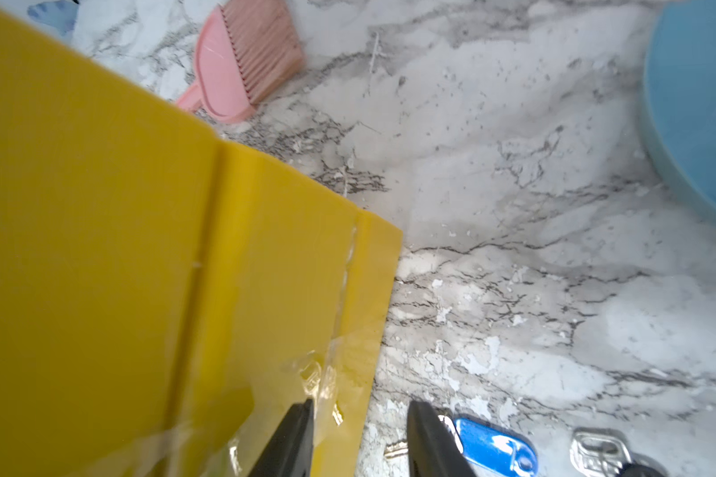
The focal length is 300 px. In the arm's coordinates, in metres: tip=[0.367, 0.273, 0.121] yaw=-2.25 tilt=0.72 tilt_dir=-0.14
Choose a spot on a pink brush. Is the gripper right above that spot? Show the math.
Pink brush: at (246, 57)
Where the gripper would land: (423, 359)
Offset right in the image: about -0.152 m
Offset up in the image: about 0.241 m
Image right, in the arm's axes = (cos(yaw), sin(yaw)) = (cos(-2.25), sin(-2.25)) = (-0.628, -0.778)
Image up, in the arm's axes = (-sin(yaw), cos(yaw)) = (0.778, -0.628)
Move = offset right * image right + offset up * image up = -0.152 * (-0.628, -0.778) + 0.241 * (0.778, -0.628) = (0.283, -0.033) m
Goal = tip + move = (0.367, 0.273) + (0.283, -0.033) = (0.650, 0.240) m
Length of the move = sqrt(0.283^2 + (-0.033)^2) = 0.285 m
Lined up (within 0.02 m)? 0.285 >= 0.02, so no
